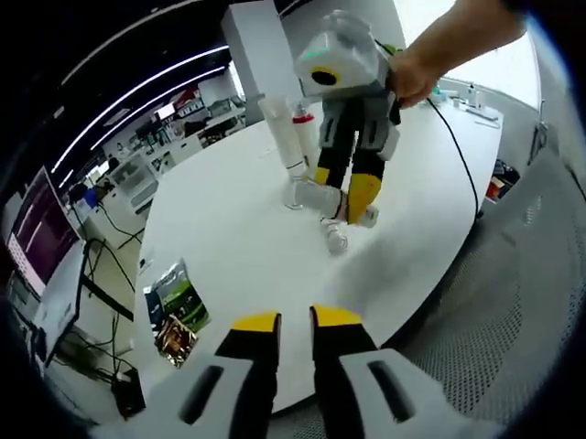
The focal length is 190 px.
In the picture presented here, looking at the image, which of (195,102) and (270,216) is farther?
(195,102)

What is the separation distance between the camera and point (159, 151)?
2.066 metres

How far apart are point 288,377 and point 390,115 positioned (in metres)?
0.270

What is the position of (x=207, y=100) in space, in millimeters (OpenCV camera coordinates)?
(-2357, -3171, 4009)

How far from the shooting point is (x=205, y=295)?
249 mm

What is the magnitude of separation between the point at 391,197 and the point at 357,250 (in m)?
0.129

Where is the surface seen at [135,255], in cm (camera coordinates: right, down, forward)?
(-183.5, 41.2, 161.6)

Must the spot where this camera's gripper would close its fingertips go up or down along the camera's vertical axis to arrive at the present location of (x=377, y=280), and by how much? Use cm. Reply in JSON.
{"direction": "down", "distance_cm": 2.2}

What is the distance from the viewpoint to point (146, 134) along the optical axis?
356.8 centimetres

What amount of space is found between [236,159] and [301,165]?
34.8 centimetres

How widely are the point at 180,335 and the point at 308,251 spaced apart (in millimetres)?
225

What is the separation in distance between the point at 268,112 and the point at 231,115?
234.1cm

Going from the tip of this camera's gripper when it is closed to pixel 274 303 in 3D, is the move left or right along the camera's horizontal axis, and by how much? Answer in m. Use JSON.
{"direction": "left", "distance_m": 0.025}

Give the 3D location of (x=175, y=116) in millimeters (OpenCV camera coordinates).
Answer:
(-3242, -2764, 3884)

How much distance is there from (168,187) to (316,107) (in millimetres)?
903

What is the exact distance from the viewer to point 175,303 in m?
0.242

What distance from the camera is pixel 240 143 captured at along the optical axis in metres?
0.805

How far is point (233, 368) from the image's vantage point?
5.3 centimetres

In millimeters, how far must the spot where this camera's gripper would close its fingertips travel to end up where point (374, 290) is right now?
124

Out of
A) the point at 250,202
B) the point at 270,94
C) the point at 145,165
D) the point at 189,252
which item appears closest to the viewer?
the point at 189,252

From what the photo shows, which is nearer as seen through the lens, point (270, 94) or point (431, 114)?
point (431, 114)

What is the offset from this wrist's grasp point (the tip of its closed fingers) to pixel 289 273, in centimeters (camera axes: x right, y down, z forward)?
(-0.6, 2.0, 12.5)

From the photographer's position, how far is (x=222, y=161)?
2.222 feet

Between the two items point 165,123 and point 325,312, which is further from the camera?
point 165,123

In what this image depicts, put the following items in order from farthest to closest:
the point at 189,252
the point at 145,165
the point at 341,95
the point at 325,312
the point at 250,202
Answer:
the point at 145,165 > the point at 250,202 > the point at 189,252 > the point at 341,95 > the point at 325,312

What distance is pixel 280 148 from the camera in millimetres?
367

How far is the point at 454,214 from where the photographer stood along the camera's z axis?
23.7cm
